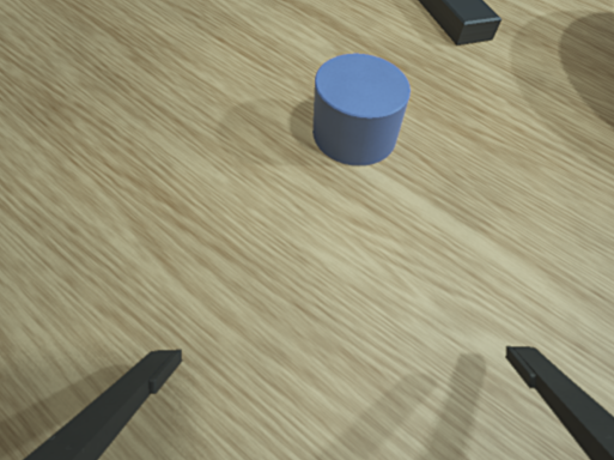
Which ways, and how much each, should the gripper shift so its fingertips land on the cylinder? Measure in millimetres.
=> 5 to the right, 79 up and 45 forward
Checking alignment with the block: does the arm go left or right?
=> right
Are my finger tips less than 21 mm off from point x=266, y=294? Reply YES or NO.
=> NO
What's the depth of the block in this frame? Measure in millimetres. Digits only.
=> 246
